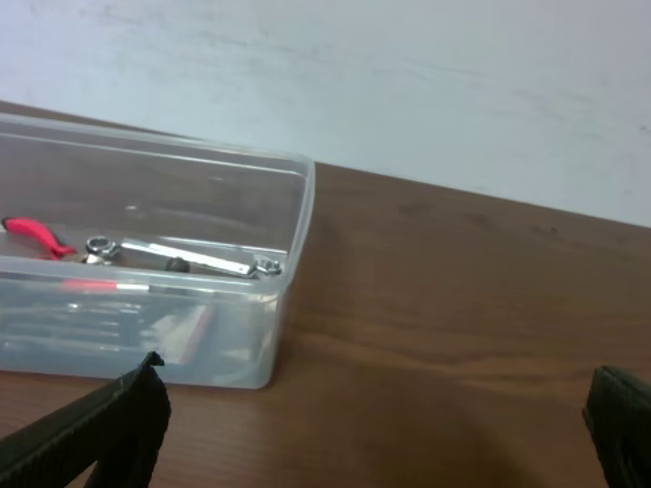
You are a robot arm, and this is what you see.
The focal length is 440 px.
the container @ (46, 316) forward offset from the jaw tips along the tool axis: 0.128 m
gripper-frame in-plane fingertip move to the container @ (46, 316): 0.181 m to the left, 0.066 m down
